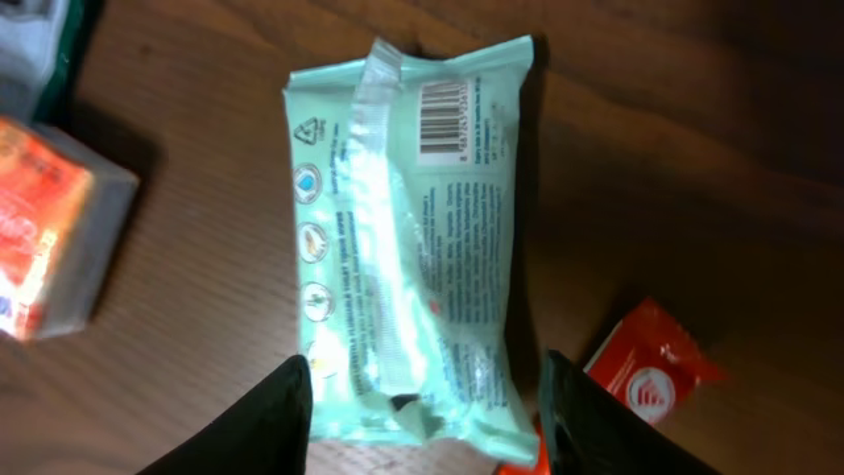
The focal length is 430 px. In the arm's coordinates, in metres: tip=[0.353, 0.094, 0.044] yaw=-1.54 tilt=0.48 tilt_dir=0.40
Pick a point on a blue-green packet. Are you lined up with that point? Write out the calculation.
Blue-green packet: pixel (402, 120)
Spot straight below the gripper: (439, 353)
Gap right in the image ~ -0.011 m
Gap up in the image ~ 0.069 m
Image right, in the arm's axes = (cos(yaw), sin(yaw)) = (cos(-1.54), sin(-1.54)) = (0.031, -1.000)
Image up, in the arm's axes = (-sin(yaw), cos(yaw)) = (1.000, 0.031)
Move = gap right * image right + gap up * image up = -0.011 * (0.031, -1.000) + 0.069 * (1.000, 0.031) = (0.069, 0.013) m
Goal = tip + move = (0.353, 0.094) + (0.069, 0.013) = (0.422, 0.107) m
Length of the move = sqrt(0.069**2 + 0.013**2) = 0.070 m
Lined up (within 0.02 m)? 0.070 >= 0.02, so no
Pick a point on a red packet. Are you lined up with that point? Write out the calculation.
Red packet: pixel (649, 364)
Spot straight below the gripper: (439, 353)
Gap right in the image ~ 0.061 m
Gap up in the image ~ -0.002 m
Image right, in the arm's axes = (cos(yaw), sin(yaw)) = (cos(-1.54), sin(-1.54)) = (0.031, -1.000)
Image up, in the arm's axes = (-sin(yaw), cos(yaw)) = (1.000, 0.031)
Move = gap right * image right + gap up * image up = 0.061 * (0.031, -1.000) + (-0.002) * (1.000, 0.031) = (0.000, -0.061) m
Goal = tip + move = (0.353, 0.094) + (0.000, -0.061) = (0.353, 0.033) m
Length of the move = sqrt(0.000**2 + (-0.061)**2) = 0.061 m
Lined up (within 0.02 m)? 0.061 >= 0.02, so no
